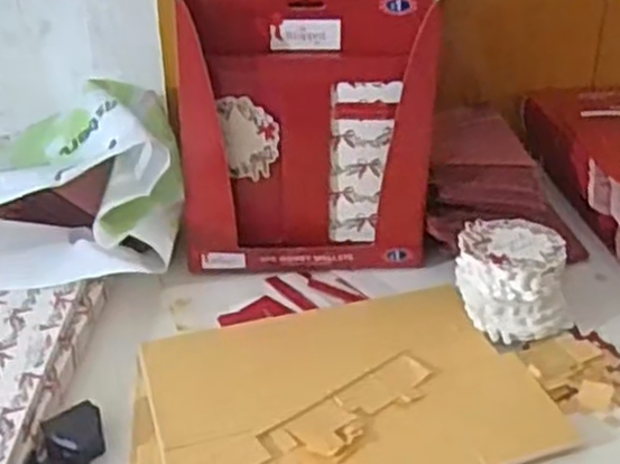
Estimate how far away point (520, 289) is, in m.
0.601
